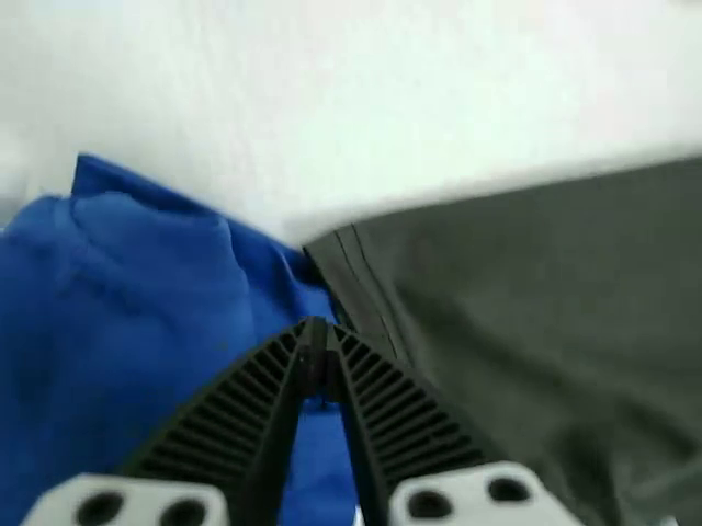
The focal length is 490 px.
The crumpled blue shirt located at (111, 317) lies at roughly 142 mm from the camera.
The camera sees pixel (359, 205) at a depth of 171 mm.
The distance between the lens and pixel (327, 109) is 161 mm.
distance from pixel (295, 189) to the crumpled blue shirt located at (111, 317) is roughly 70 mm
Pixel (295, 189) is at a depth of 170 mm.
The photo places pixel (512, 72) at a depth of 156 mm.
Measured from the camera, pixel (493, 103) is 159 mm away.
